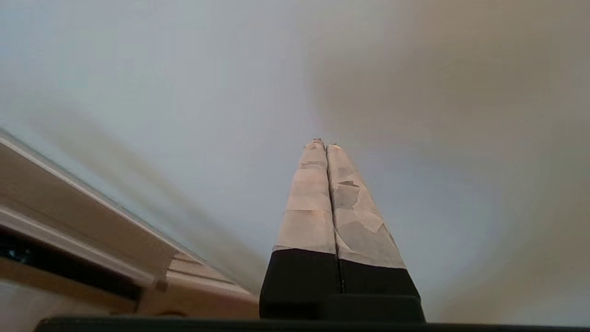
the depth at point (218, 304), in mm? The depth of point (218, 304) is 1023 millimeters.
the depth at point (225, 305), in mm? The depth of point (225, 305) is 1012 millimeters.
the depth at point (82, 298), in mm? The depth of point (82, 298) is 910 millimeters.
